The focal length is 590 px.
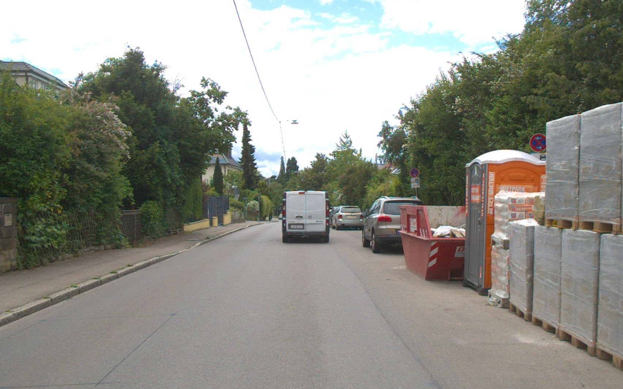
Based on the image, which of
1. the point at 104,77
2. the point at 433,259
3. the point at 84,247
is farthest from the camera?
the point at 104,77

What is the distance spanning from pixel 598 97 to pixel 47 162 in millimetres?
11790

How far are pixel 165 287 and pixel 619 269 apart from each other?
7658 mm

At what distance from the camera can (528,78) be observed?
14.6 metres

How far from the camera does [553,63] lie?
1361 cm

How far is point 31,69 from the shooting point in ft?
119

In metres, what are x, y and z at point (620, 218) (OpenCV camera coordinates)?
(2.99, 0.23, 5.68)

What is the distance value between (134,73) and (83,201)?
10.2 meters

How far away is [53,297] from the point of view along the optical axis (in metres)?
9.31

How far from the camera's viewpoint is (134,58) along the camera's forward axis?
24326 mm

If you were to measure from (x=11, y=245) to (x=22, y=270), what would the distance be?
0.65 meters

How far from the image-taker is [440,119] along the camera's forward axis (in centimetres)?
2148

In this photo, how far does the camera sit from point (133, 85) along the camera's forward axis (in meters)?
23.7

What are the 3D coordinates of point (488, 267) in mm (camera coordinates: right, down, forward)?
(2951, 1160, 9785)

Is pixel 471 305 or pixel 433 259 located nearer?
pixel 471 305

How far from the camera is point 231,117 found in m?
27.3

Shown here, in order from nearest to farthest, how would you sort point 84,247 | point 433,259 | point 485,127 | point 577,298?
point 577,298, point 433,259, point 84,247, point 485,127

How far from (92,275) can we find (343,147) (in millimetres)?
64820

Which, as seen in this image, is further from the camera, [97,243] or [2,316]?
[97,243]

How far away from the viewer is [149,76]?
75.8ft

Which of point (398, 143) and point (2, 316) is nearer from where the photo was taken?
point (2, 316)

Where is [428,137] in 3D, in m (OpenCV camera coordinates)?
(4.75, -2.23, 23.95)

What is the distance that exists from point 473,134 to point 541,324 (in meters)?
12.7
